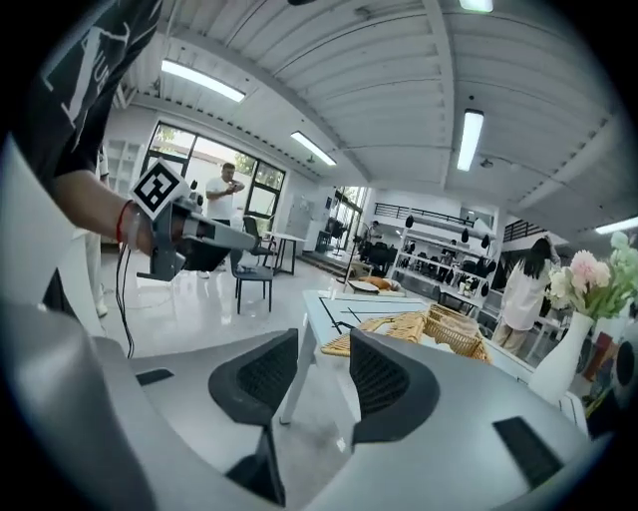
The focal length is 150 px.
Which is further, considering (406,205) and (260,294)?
(406,205)

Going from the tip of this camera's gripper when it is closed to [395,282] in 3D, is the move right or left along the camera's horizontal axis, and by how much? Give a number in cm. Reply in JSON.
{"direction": "right", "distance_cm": 149.4}

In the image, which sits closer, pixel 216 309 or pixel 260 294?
pixel 216 309

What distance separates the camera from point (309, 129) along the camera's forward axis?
234.6 centimetres

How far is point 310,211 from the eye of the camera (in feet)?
15.33

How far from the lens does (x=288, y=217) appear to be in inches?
160.96

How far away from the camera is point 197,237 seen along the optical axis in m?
0.17

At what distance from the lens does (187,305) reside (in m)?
1.22

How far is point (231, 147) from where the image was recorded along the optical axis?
2.85m

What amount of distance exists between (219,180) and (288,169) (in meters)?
2.56

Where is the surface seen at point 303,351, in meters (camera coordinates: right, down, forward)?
(-0.060, 0.304, 0.433)

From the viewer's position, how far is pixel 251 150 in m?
3.13

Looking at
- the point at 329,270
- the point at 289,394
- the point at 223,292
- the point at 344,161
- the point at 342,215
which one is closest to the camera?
the point at 289,394

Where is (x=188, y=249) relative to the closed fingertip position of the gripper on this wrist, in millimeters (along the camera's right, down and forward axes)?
(-190, -65, 71)

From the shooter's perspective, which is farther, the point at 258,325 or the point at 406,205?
the point at 406,205

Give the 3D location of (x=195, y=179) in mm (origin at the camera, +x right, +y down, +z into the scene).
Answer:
(-2874, -1775, 2576)

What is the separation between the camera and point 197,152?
7.761 ft

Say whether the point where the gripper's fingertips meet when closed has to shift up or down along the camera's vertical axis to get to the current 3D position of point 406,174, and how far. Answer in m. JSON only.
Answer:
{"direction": "up", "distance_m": 2.060}

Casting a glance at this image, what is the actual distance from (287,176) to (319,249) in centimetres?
271.4

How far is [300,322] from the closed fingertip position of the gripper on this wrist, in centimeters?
162.9

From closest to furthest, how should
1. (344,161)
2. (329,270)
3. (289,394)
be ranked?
(289,394)
(344,161)
(329,270)

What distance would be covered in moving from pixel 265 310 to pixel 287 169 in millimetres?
4047

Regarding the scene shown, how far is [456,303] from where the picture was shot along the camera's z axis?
2.08 m

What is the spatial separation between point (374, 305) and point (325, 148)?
3589 mm

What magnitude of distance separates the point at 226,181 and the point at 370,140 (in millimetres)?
2597

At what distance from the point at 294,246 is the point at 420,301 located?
2576mm

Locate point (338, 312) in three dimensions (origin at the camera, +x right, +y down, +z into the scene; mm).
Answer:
(44, 153, 396)
